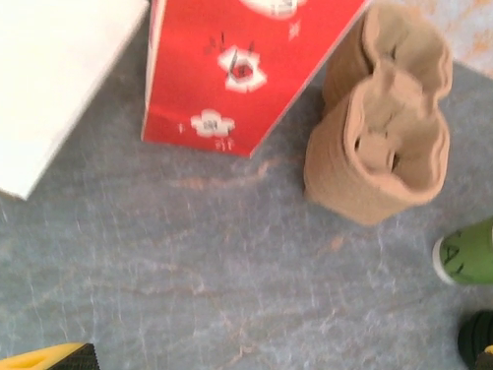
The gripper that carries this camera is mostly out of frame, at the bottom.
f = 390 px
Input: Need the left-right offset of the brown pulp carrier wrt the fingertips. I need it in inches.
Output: right 3.6
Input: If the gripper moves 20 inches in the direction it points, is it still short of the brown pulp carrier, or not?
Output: No.
